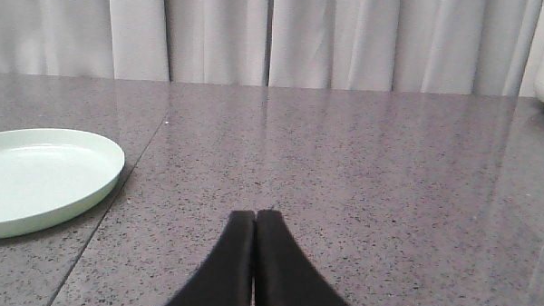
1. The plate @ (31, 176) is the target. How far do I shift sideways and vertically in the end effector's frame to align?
Left by 20.2 cm, down by 11.5 cm
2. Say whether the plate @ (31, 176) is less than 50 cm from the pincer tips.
Yes
